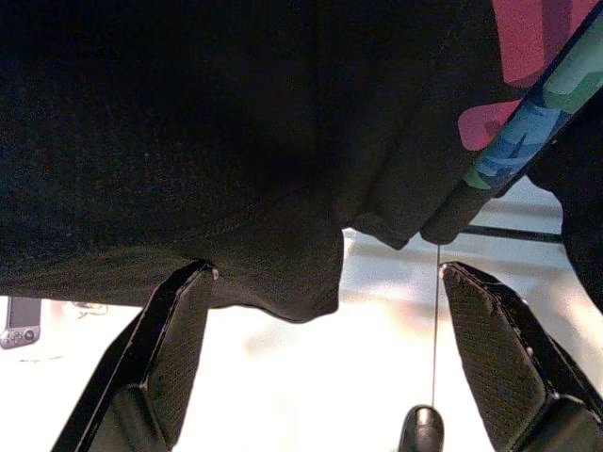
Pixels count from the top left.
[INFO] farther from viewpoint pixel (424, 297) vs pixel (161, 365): Pixel (424, 297)
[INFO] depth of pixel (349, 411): 665mm
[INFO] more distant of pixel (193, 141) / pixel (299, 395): Pixel (299, 395)
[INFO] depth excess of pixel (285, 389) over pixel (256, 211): 582mm
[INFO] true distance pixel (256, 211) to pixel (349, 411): 656mm
